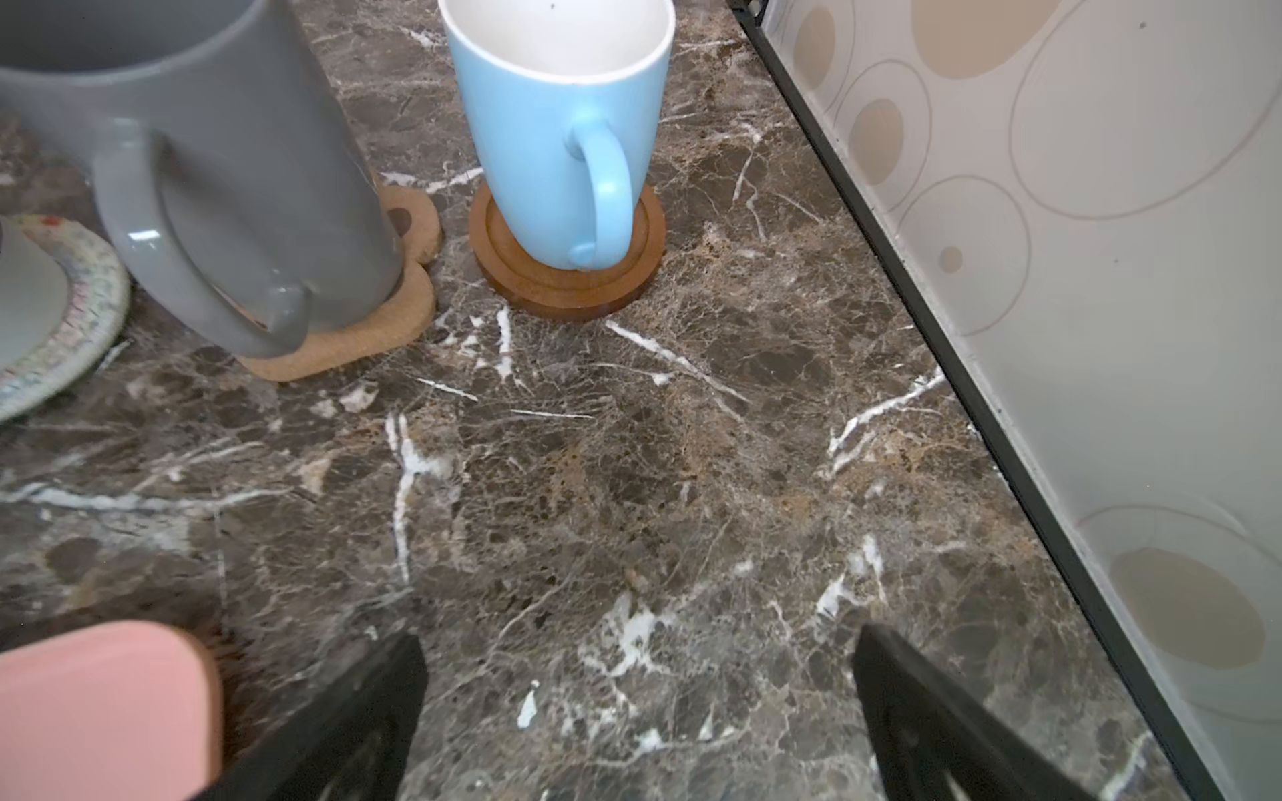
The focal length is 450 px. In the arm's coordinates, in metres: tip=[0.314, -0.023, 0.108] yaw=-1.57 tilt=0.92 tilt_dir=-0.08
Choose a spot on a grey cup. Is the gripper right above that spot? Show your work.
Grey cup: at (180, 95)
Where the gripper would land: (610, 642)
Gap right in the picture: about -0.122 m
Gap up in the picture: about 0.124 m
Picture right, in the arm's axes = (cos(yaw), sin(yaw)) = (cos(-1.57), sin(-1.57)) = (0.001, -1.000)
Picture up, in the arm's axes = (-sin(yaw), cos(yaw)) = (1.000, 0.001)
Move = gap right * picture right + gap up * picture up = -0.122 * (0.001, -1.000) + 0.124 * (1.000, 0.001) = (0.124, 0.122) m
Goal = tip + move = (0.314, -0.023) + (0.124, 0.122) = (0.438, 0.099) m
Distance to move = sqrt(0.124^2 + 0.122^2) = 0.174 m
Lined up (within 0.02 m)? 0.174 >= 0.02, so no
